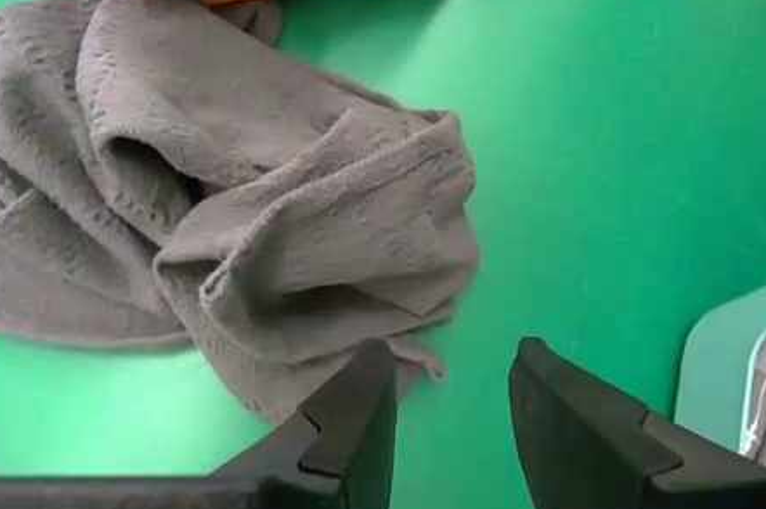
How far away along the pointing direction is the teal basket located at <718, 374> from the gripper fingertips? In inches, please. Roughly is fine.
Measured along the approach axis, the fingertips are short of the teal basket located at <718, 374> by 6 in.

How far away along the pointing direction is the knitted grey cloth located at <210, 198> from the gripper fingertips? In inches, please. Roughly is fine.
Measured along the approach axis, the fingertips are short of the knitted grey cloth located at <210, 198> by 6 in.

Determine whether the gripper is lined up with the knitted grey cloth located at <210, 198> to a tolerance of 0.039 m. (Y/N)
N

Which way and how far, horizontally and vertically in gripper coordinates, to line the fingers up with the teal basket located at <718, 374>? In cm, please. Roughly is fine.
In gripper coordinates, pointing the fingers straight at the teal basket located at <718, 374> calls for a shift of 16 cm to the right and 10 cm down.

